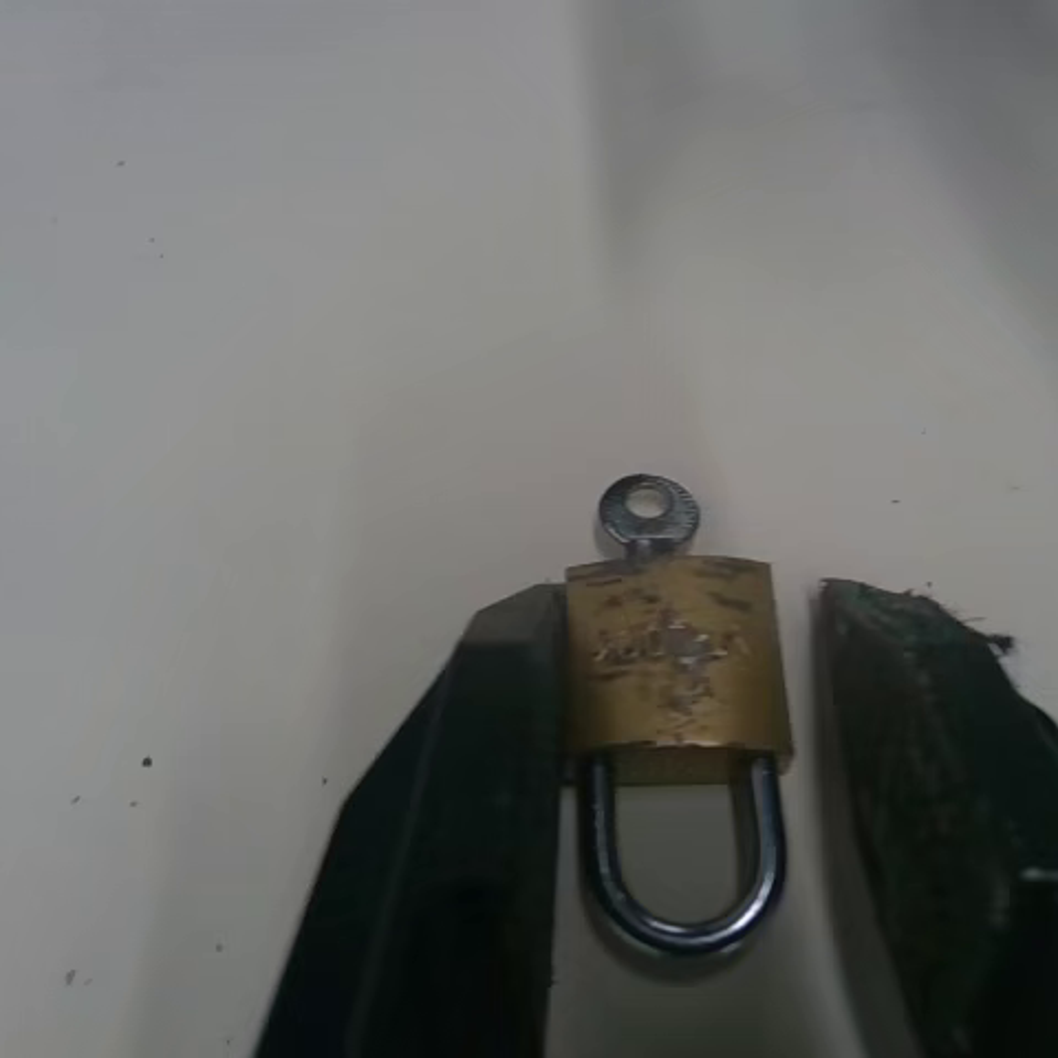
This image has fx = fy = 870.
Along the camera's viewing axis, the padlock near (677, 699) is 3.4 inches out.
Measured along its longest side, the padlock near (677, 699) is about 2.1 inches.
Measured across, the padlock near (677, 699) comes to 0.9 inches.
